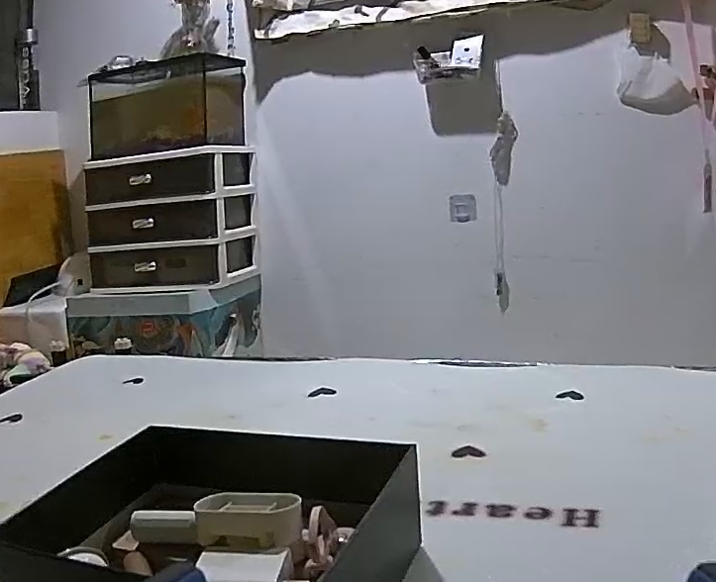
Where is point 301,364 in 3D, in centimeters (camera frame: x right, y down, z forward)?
(-6.7, 8.6, 87.2)

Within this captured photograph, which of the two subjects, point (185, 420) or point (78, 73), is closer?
point (185, 420)

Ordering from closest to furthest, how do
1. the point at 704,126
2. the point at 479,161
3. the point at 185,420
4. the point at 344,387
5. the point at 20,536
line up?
the point at 20,536 < the point at 185,420 < the point at 344,387 < the point at 704,126 < the point at 479,161

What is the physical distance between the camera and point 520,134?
145.6cm

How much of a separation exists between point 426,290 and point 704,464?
107.2cm

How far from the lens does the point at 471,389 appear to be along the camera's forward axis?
2.429 ft

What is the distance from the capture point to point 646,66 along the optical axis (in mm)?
1344

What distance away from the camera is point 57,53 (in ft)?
5.72

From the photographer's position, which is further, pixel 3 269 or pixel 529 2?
pixel 3 269

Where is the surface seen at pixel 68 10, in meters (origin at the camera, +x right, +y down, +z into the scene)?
(-0.762, -0.740, 1.719)

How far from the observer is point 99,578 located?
1.011 ft

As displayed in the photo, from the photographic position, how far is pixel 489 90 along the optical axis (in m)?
1.46

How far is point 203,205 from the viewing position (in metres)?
1.46

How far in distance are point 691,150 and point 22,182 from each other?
1500 mm

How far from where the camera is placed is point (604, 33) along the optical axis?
4.461 ft

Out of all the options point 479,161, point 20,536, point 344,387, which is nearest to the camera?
point 20,536

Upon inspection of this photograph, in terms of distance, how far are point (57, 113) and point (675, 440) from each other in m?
1.70

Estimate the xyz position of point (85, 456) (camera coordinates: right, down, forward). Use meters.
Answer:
(-0.253, 0.144, 0.633)

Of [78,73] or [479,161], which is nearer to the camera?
[479,161]

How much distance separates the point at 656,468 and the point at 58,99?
1.72 metres

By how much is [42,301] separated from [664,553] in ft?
4.86

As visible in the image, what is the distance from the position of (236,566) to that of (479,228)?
121.8 centimetres

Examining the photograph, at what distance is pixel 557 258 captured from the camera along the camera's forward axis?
4.836ft
